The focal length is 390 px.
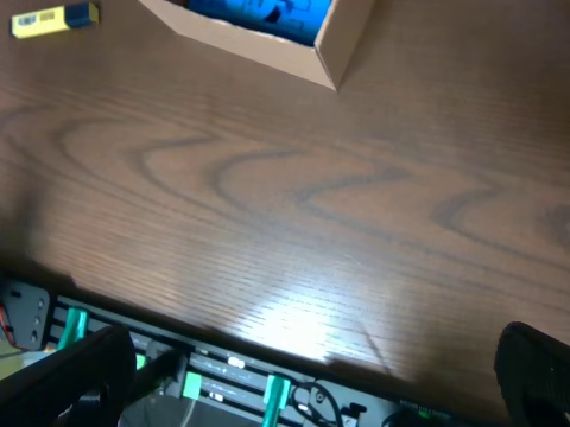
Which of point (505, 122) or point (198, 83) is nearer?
point (505, 122)

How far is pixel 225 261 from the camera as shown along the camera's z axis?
40.7 centimetres

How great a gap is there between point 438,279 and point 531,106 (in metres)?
0.178

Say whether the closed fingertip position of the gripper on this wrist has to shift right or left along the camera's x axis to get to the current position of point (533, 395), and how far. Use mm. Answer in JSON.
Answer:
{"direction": "right", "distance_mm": 43}

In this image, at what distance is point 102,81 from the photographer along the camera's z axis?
17.79 inches

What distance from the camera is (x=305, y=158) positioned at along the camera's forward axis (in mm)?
385

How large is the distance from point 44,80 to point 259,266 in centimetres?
34.4

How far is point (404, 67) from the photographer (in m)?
0.361

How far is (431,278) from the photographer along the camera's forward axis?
0.351 meters

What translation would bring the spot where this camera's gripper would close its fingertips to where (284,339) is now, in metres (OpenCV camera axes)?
(-0.006, 0.093, 0.294)

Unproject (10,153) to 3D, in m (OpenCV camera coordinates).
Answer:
(-0.331, -0.073, 0.486)

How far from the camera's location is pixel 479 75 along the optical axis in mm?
342

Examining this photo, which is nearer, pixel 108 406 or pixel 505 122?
pixel 108 406

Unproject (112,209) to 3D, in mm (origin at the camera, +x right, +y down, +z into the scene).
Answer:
(-193, -5, 446)

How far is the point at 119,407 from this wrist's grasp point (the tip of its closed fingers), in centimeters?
4.8

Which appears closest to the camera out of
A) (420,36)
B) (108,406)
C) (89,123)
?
(108,406)

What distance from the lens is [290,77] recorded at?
392mm

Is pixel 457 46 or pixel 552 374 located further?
pixel 457 46

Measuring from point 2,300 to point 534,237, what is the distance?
556mm

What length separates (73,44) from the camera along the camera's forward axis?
464 millimetres

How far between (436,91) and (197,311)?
326mm

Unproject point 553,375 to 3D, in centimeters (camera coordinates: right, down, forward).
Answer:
(4.9, 3.0, 6.7)

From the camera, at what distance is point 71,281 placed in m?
0.459

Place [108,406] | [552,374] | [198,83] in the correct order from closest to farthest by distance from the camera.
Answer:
[552,374], [108,406], [198,83]

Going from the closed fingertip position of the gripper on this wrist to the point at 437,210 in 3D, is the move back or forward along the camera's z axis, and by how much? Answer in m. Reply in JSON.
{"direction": "forward", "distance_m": 0.256}

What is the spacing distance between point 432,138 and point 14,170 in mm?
482

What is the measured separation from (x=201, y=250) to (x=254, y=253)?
60 millimetres
